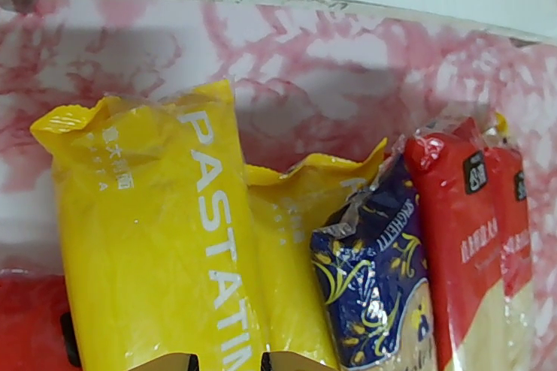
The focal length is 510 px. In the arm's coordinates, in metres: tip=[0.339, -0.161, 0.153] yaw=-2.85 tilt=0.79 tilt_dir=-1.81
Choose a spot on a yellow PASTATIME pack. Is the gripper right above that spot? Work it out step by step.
Yellow PASTATIME pack: pixel (152, 245)
Going straight down, the gripper lands at: (91, 295)
Offset right in the picture: about 0.020 m
Offset up in the picture: about 0.018 m
Picture right, in the arm's axes = (cos(yaw), sin(yaw)) = (cos(-2.85), sin(-2.85)) = (-0.958, -0.287)
Picture up, in the arm's axes = (-sin(yaw), cos(yaw)) = (0.287, -0.958)
Move = offset right * picture right + offset up * picture up = 0.020 * (-0.958, -0.287) + 0.018 * (0.287, -0.958) = (-0.014, -0.023) m
New position = tip + move = (0.339, -0.161) + (-0.014, -0.023) = (0.325, -0.184) m
Distance to move = sqrt((-0.014)^2 + (-0.023)^2) = 0.027 m
Lined up (within 0.02 m)? 0.027 >= 0.02, so no
